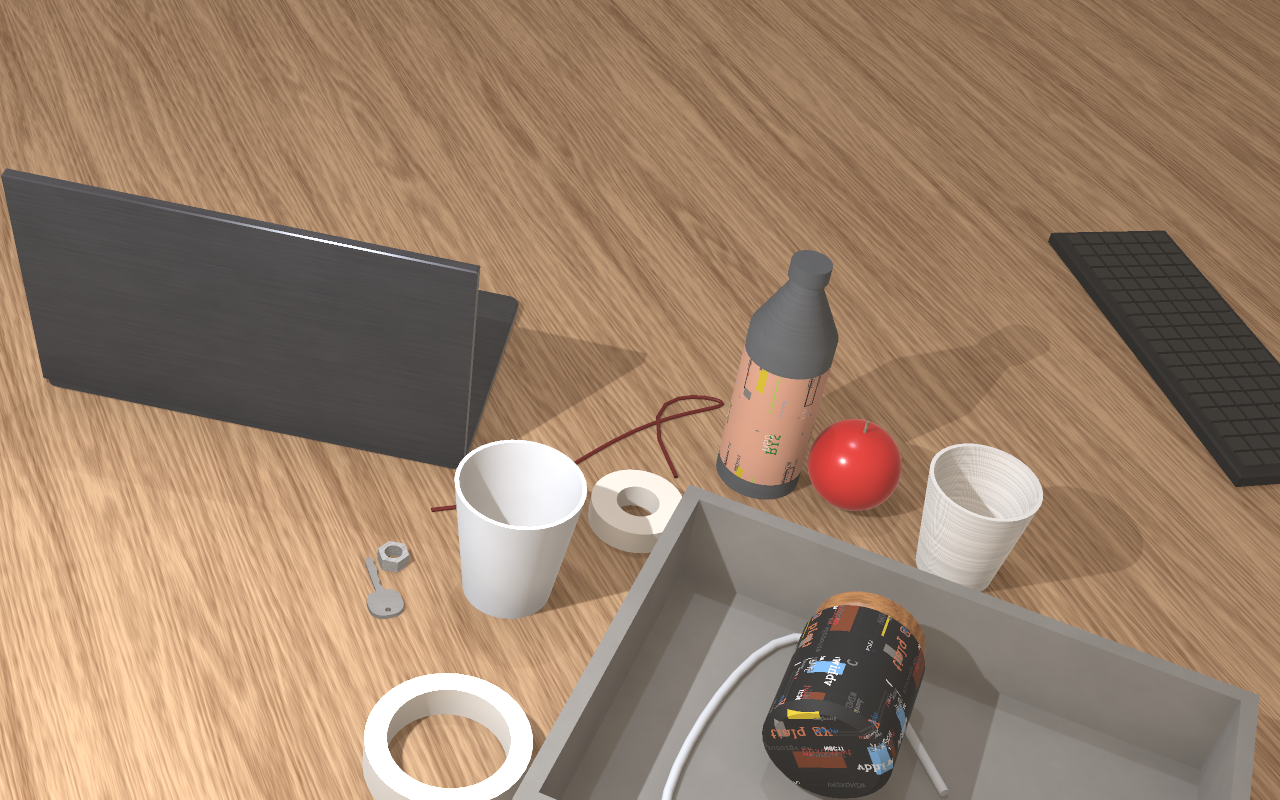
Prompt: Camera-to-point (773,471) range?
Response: 123 centimeters.

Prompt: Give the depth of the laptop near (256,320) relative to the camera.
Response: 113 centimeters.

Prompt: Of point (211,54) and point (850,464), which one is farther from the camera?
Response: Point (211,54).

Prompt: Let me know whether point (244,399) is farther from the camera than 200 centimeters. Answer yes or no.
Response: No.

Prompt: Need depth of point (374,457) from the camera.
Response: 122 centimeters.

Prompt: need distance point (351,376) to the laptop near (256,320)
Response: 8 centimeters.

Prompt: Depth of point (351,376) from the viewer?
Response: 116 centimeters.

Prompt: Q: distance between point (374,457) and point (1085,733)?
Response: 55 centimeters.

